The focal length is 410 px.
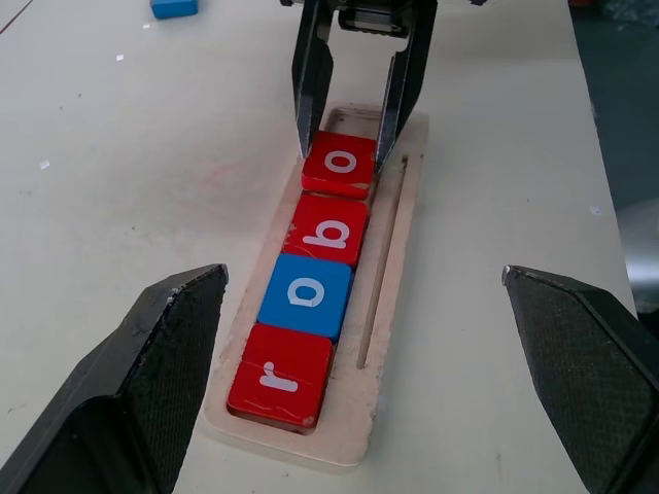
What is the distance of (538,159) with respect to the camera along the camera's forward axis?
200 millimetres

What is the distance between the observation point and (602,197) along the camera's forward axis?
188mm

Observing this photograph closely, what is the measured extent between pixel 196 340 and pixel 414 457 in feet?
0.303

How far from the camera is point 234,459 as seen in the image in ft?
0.449

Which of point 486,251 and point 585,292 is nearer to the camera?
point 585,292

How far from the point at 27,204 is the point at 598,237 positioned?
10.58 inches

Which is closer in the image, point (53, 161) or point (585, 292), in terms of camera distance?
point (585, 292)

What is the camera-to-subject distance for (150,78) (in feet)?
0.804

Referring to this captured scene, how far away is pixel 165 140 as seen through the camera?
0.718ft

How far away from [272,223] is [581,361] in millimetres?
134

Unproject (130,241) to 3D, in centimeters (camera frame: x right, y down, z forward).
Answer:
(-9.1, -0.3, 18.6)

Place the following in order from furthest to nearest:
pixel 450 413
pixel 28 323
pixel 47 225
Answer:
pixel 47 225 > pixel 28 323 > pixel 450 413

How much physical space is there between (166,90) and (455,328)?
0.209 m

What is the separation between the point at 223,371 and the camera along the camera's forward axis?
0.149m

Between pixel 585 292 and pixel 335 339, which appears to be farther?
pixel 335 339

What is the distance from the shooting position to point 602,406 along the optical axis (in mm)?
65

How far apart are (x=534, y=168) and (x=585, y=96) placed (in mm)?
68

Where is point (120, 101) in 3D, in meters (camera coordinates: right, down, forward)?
(-0.121, -0.086, 0.236)

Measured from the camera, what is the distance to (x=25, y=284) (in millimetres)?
176

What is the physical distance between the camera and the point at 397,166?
19.5 cm

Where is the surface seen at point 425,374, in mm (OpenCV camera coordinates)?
(36, 46, 149)

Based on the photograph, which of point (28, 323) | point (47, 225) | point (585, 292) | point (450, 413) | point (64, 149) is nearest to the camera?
point (585, 292)

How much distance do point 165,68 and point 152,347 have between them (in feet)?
0.774
